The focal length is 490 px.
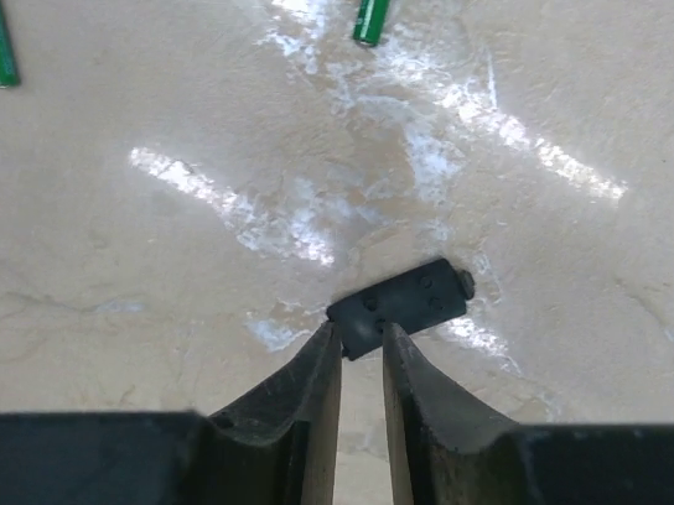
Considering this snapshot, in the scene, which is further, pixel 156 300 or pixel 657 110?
pixel 156 300

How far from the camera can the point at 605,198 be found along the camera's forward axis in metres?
0.190

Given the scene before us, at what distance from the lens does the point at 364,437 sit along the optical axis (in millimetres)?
229

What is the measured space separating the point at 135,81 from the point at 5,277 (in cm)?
11.0

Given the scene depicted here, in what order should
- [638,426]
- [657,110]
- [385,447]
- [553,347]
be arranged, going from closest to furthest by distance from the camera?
[638,426], [657,110], [553,347], [385,447]

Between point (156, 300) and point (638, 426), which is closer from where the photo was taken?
point (638, 426)

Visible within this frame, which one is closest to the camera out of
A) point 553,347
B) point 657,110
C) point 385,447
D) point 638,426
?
point 638,426

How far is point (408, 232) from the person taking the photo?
20.2cm

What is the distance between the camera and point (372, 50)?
0.186 meters

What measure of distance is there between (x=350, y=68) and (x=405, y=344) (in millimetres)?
116

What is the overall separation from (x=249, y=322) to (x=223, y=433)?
0.183 m

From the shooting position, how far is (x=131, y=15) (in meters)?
0.192

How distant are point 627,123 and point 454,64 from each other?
7.1cm

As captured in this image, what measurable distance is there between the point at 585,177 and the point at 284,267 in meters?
0.129

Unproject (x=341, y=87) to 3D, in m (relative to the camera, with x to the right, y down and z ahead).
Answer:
(0.002, -0.063, 0.190)

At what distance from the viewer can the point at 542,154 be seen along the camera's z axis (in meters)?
0.189

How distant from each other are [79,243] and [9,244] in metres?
0.032

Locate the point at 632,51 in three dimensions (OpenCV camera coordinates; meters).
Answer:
(0.109, -0.075, 0.176)

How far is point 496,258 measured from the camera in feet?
0.659

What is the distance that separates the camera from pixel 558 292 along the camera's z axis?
0.662ft

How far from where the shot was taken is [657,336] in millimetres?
202

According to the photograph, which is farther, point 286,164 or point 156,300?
point 156,300

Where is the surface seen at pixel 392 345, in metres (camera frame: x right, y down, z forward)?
(0.014, 0.023, 0.119)
